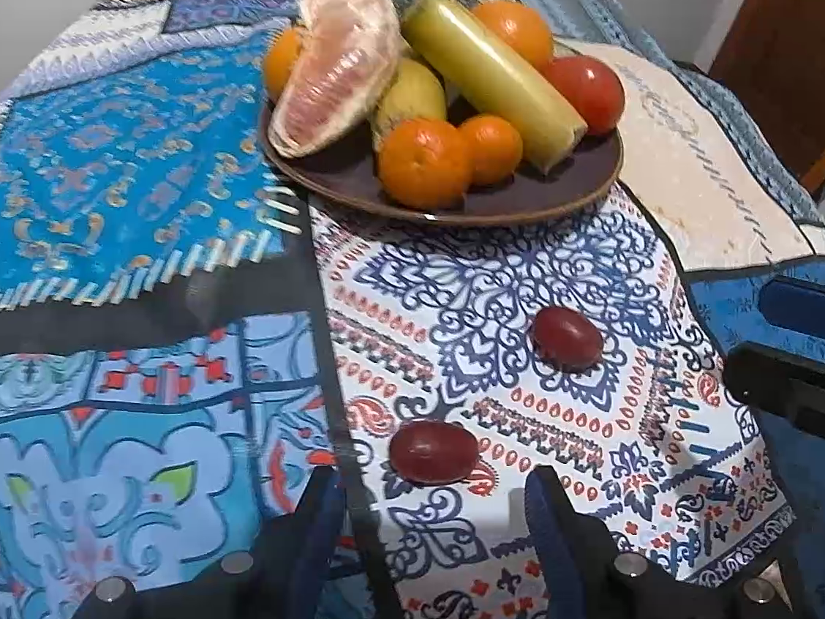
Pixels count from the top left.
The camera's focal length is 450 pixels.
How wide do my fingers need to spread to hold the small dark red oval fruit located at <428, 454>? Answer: 0.020 metres
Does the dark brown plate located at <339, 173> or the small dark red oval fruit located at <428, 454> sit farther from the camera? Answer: the dark brown plate
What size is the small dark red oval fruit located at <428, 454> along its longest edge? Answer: 0.028 metres
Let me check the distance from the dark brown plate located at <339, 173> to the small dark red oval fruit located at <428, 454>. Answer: 0.131 metres
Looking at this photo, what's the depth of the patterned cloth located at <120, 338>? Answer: 0.148 metres
